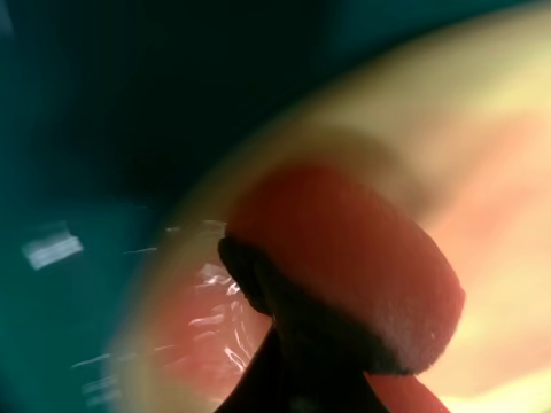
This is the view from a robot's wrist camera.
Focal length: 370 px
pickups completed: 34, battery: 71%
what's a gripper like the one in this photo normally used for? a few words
grasping and holding things
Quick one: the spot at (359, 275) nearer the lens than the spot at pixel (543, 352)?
yes
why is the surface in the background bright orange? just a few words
it isn't, it's dark teal
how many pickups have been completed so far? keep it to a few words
34 pickups
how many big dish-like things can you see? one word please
one
